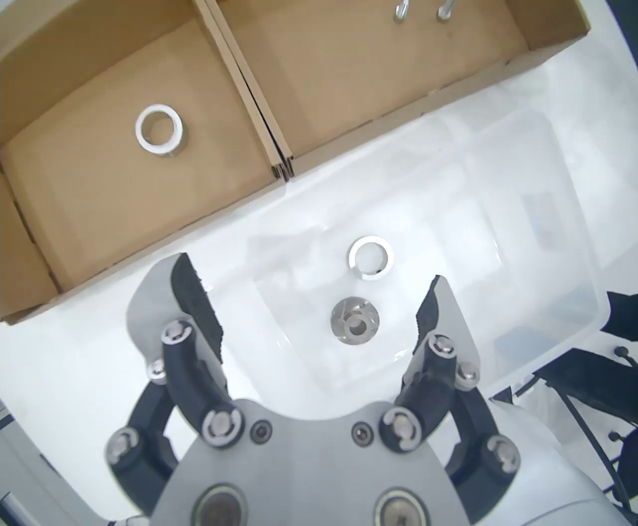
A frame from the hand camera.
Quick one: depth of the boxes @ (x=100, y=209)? I'd say 255 mm.
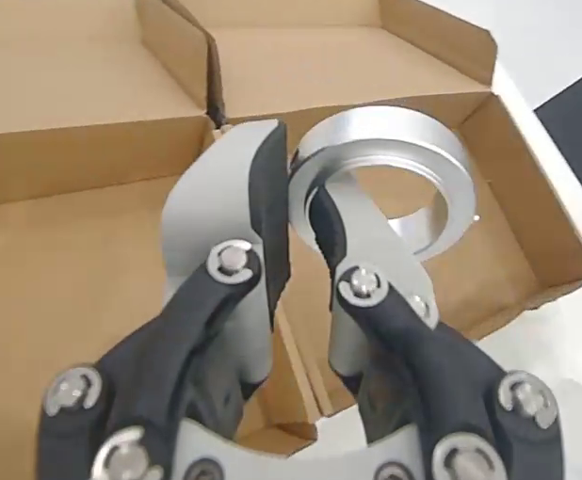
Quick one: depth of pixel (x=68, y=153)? I'd say 301 mm.
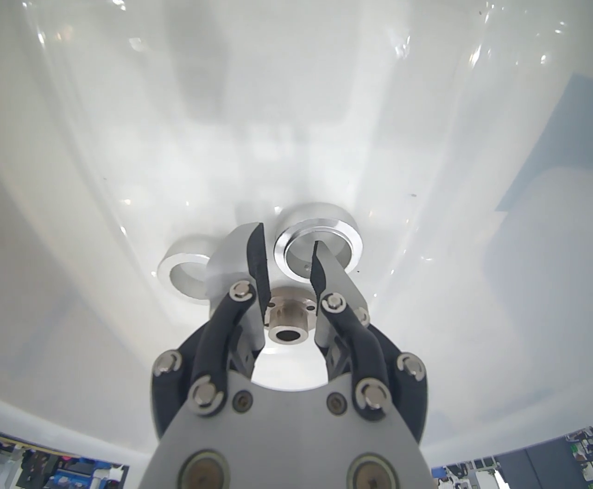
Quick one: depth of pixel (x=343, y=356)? I'd say 75 mm.
